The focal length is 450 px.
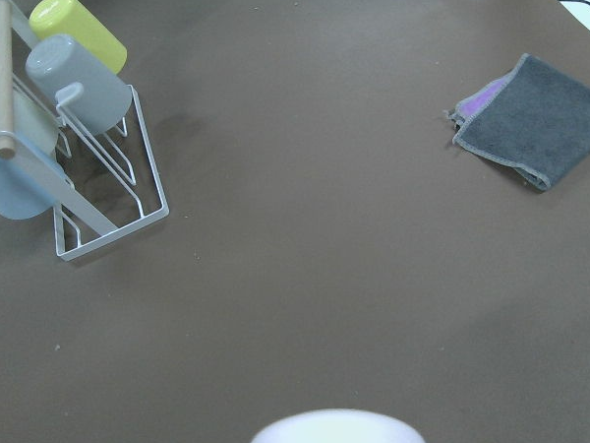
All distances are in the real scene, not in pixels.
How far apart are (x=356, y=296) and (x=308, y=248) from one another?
7.1 centimetres

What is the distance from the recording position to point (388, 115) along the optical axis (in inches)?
20.19

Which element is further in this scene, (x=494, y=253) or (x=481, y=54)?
(x=481, y=54)

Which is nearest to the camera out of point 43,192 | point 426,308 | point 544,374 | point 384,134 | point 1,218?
point 544,374

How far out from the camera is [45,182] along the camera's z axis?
1.366 ft

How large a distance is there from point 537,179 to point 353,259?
0.612ft

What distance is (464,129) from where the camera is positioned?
469 millimetres

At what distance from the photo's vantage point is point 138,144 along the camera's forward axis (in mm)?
580

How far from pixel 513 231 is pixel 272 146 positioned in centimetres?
27.2

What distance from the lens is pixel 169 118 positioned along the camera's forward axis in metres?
0.594

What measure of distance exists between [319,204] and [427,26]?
28.1 centimetres

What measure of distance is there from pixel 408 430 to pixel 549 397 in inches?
10.68

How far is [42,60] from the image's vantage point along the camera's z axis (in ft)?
1.429

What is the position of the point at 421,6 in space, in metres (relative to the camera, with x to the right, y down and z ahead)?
(0.163, -0.278, 0.588)

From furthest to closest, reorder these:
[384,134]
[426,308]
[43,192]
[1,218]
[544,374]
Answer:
[1,218]
[384,134]
[43,192]
[426,308]
[544,374]

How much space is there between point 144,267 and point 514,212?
1.237 ft

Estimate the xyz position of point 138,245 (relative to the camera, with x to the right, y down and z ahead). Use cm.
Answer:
(-17.4, 2.7, 50.4)

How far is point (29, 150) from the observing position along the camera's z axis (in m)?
0.389

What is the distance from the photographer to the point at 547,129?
17.59 inches

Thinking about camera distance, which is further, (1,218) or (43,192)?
(1,218)

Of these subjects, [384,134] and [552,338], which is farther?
[384,134]

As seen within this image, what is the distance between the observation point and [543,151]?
0.435 metres

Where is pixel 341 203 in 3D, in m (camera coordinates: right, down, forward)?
(0.048, -0.019, 0.471)
